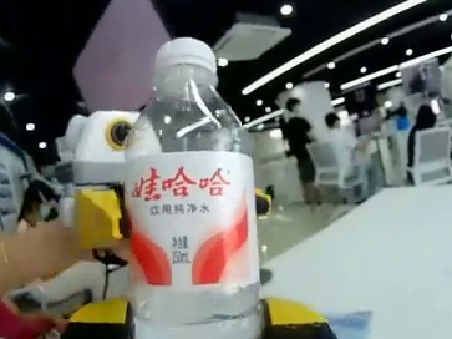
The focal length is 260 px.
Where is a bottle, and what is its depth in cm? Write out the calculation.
Position in the image: (189, 188)
Endpoints: (130, 233), (256, 226)
Size in pixels = sqrt((256 - 130)^2 + (233 - 226)^2) = 126 px
Physical size: about 4.6 cm
Distance from the camera = focal length * physical size / size in pixels = 260 * 4.6 / 126 = 9.5 cm
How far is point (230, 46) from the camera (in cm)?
312.1
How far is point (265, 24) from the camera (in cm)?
278.5
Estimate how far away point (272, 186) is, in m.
4.842
